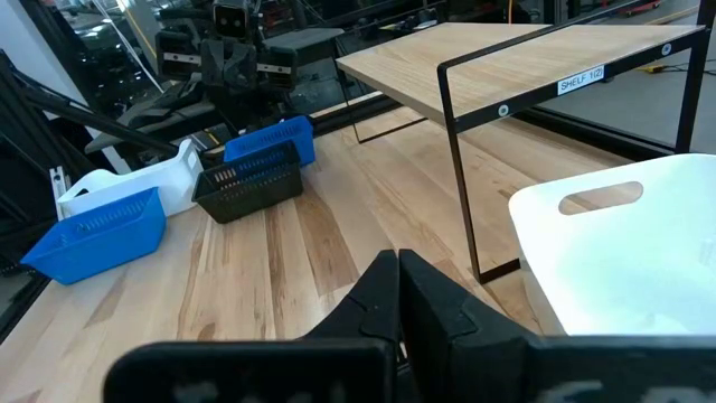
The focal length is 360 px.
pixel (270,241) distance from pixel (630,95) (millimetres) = 2851
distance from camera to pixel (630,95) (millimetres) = 2426
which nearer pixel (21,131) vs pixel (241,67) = pixel (241,67)
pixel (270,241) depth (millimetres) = 449
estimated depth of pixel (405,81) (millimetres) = 344
